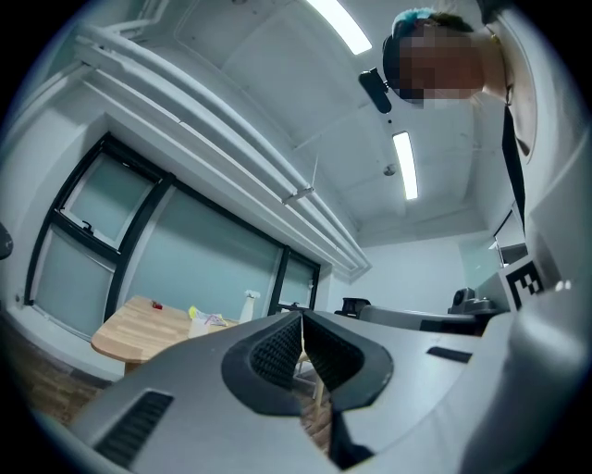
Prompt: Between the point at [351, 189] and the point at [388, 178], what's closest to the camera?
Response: The point at [388, 178]

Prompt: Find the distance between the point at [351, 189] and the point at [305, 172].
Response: Around 1.14 m

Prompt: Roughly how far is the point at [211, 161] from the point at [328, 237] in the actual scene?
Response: Around 1.71 m

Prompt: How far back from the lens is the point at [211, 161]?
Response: Around 1.08 m

